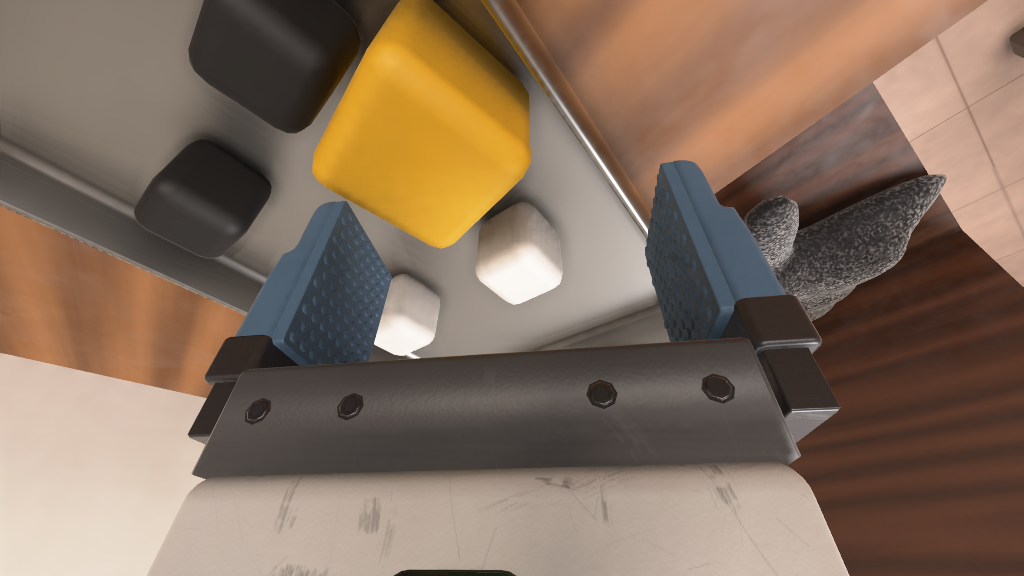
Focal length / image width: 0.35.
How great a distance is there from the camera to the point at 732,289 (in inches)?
3.08

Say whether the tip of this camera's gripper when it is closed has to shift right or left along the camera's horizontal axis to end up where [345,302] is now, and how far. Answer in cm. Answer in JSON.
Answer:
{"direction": "left", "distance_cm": 4.8}

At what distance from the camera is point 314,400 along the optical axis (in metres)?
0.07

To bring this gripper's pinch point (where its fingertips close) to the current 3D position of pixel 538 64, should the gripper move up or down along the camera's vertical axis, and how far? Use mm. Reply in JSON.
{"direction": "up", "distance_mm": 50}

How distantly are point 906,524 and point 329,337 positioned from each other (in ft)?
2.68

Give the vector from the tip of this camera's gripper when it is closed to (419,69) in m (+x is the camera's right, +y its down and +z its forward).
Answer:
(-0.021, -0.036, -0.032)

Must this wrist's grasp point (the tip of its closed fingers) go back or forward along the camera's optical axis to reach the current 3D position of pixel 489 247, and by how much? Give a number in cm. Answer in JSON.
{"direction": "forward", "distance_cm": 5.2}

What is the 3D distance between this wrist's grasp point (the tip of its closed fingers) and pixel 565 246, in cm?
9.4

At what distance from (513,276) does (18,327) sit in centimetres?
40.8

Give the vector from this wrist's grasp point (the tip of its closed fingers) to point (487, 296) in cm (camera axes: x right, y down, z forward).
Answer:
(-1.4, 2.6, 12.4)

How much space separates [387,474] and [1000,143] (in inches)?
67.00

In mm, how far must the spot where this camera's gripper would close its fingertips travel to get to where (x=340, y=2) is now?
95

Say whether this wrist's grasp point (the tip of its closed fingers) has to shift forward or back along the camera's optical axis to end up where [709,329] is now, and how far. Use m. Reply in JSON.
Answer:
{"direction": "back", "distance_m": 0.047}

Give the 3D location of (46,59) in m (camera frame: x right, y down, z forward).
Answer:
(-0.176, -0.087, 0.146)

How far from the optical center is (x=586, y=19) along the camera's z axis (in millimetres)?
136

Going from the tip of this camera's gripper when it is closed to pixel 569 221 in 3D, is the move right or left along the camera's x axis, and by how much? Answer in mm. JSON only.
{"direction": "right", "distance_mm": 33}

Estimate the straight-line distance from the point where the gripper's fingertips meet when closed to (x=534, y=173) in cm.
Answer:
6.2

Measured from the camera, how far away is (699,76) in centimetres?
15.0

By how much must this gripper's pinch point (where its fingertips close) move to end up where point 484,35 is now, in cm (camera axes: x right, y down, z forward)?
(-0.8, -7.0, 0.7)

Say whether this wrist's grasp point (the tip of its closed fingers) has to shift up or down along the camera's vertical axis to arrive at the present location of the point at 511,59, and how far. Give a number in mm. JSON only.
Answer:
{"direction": "up", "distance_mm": 65}
